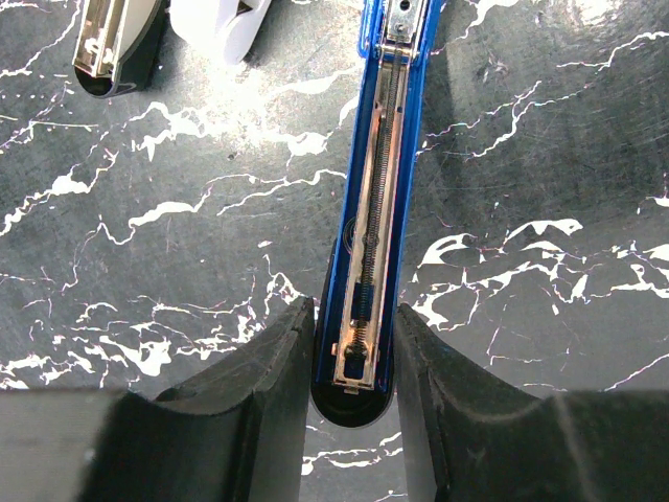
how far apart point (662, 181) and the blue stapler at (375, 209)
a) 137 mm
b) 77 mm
a
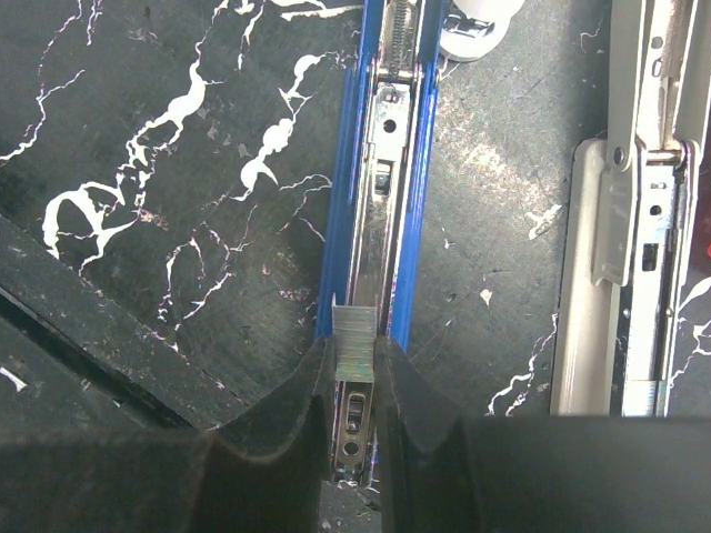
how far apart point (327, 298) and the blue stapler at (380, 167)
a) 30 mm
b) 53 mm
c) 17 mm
b
